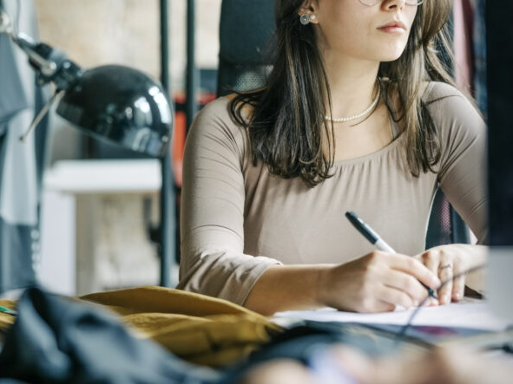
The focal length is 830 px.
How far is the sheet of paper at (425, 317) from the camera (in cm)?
83.6
